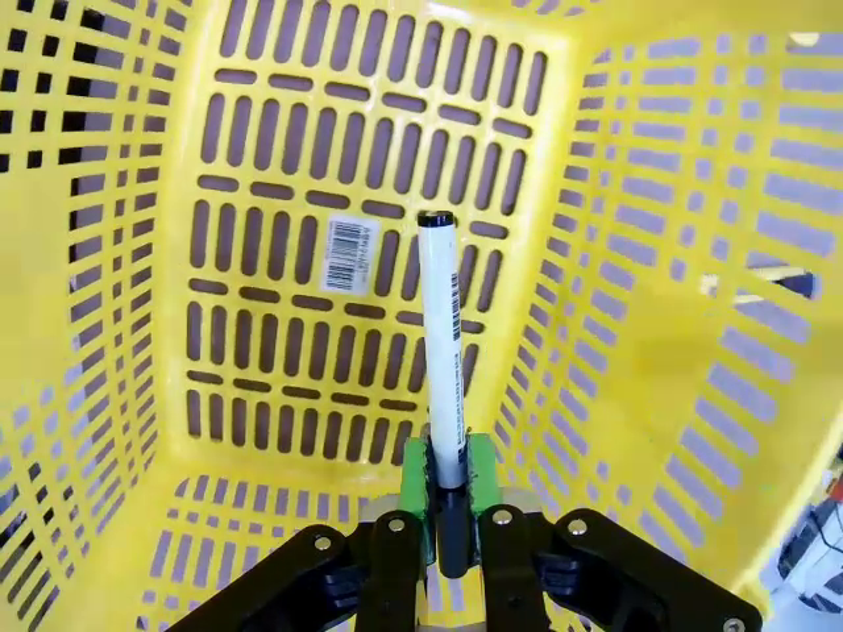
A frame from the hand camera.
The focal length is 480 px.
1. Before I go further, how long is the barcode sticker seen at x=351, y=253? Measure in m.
around 0.039 m
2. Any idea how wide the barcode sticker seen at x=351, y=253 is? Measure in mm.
around 24 mm
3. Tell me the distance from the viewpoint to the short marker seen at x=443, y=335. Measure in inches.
around 4.9 in
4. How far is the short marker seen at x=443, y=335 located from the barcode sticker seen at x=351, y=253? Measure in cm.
around 12.3 cm
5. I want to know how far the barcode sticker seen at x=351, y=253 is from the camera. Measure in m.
around 0.234 m
